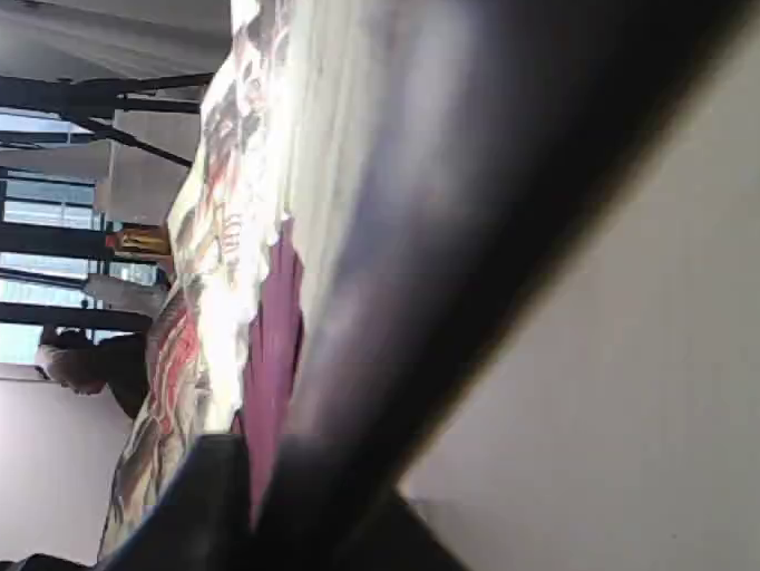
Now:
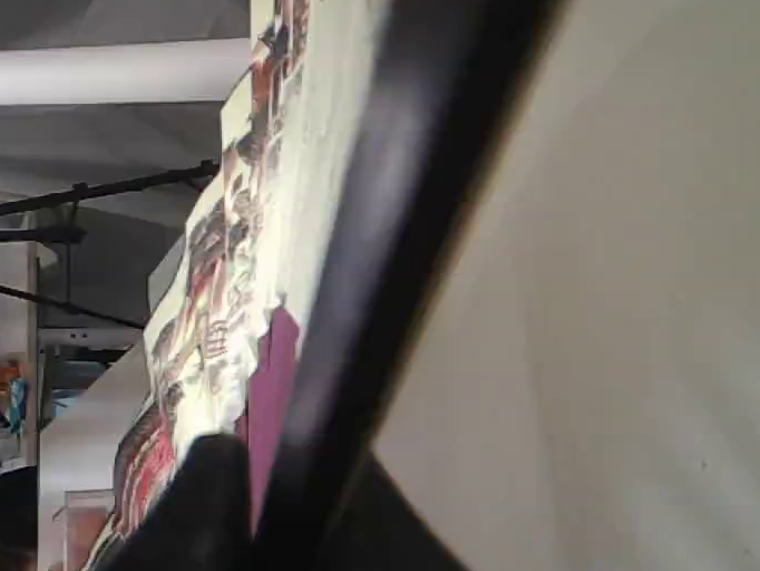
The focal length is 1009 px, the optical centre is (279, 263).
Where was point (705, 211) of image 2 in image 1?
out of view
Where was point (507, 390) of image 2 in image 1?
[645, 303]
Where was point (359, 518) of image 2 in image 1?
on the gripper
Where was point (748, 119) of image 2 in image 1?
out of view
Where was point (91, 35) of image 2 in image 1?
out of view
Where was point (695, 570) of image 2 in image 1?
out of view
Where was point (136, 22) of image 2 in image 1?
out of view
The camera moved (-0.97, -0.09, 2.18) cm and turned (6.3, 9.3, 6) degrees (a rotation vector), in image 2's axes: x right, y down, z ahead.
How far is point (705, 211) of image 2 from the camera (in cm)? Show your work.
Same point in image 1: out of view, so can't triangulate
Depth ~ 33.8 cm
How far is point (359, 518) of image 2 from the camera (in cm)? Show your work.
Same point in image 1: it moves with the camera, so can't triangulate
Depth ~ 9.2 cm
